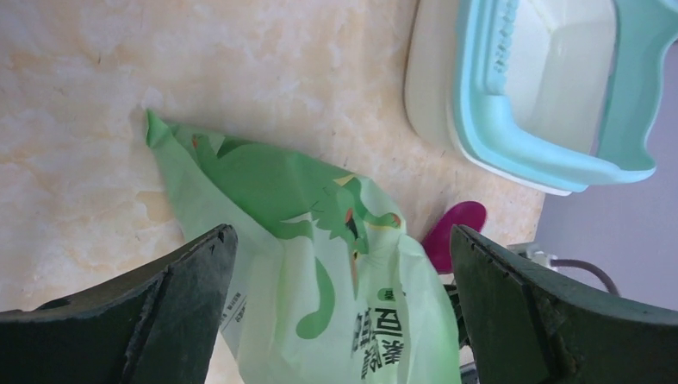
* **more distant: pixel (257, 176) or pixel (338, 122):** pixel (338, 122)
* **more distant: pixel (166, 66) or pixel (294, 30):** pixel (294, 30)
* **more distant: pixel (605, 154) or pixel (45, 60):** pixel (605, 154)
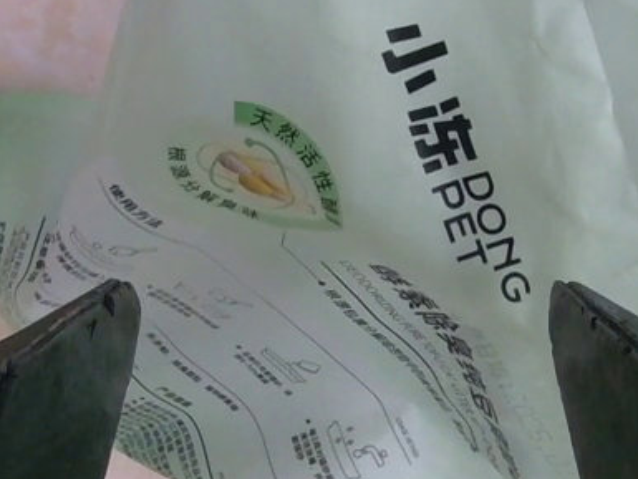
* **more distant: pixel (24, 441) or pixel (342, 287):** pixel (342, 287)
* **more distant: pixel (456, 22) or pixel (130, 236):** pixel (130, 236)
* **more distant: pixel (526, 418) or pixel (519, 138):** pixel (526, 418)
